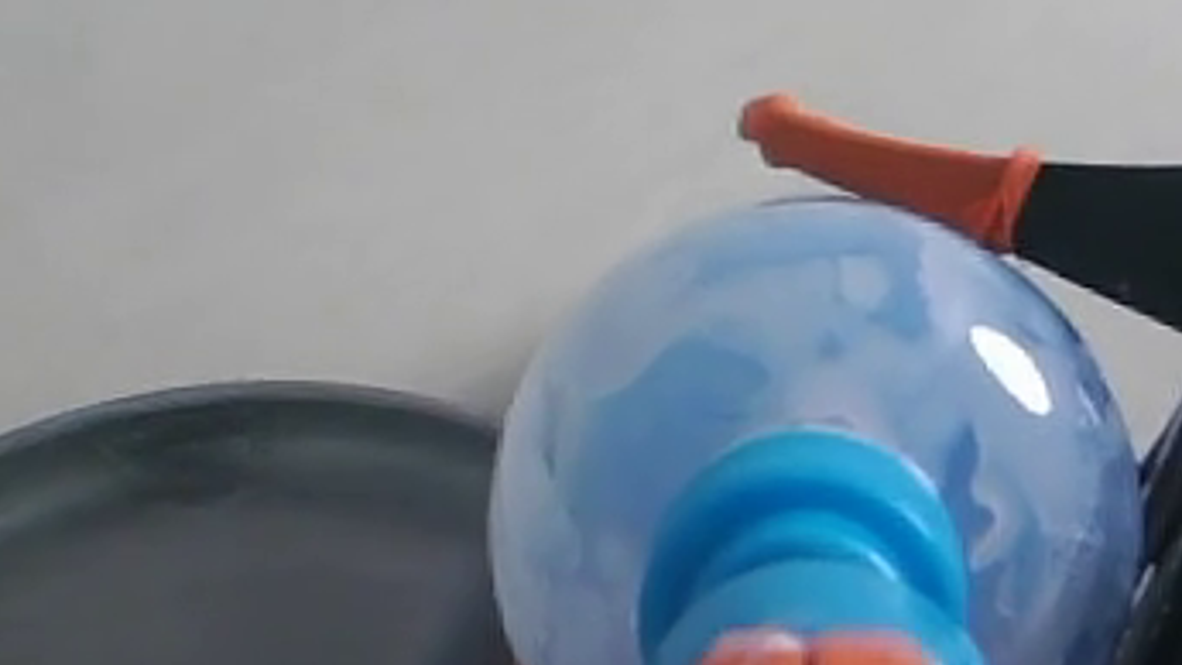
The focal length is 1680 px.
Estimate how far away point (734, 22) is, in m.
0.41
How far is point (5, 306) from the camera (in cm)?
35.9
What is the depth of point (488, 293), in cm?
38.3
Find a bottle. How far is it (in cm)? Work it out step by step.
Location: (837, 361)
Opposite edges: (497, 468), (1140, 506)
Apparent size = sqrt((1140 - 497)**2 + (506 - 468)**2) = 644 px
True size ~ 7.7 cm
Depth = focal length * true size / apparent size = 1680 * 7.7 / 644 = 20.1 cm
